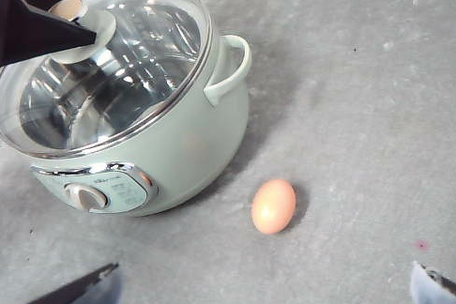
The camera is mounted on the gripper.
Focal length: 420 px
Given the lid, is the egg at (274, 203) left or right of it in the image?
=> Right
Would a 10 cm advance of the gripper leave its fingertips short of the spot where they're even with the egg?
=> Yes
Against the egg, is the lid down or up in the picture?
=> Up
